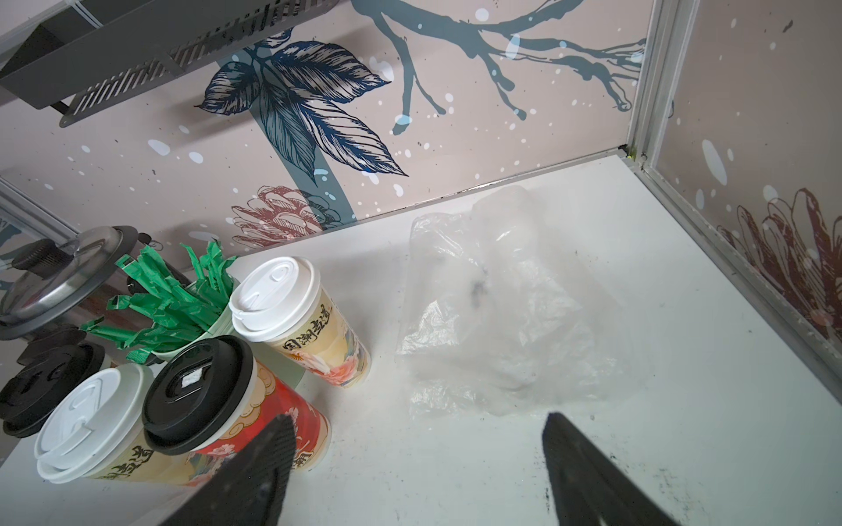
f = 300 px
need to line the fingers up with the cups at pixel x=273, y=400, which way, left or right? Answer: left
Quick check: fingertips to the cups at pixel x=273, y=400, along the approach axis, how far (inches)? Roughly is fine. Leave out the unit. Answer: 5
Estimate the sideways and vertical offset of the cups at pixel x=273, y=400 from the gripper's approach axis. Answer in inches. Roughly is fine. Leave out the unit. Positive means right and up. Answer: (-5, -6)
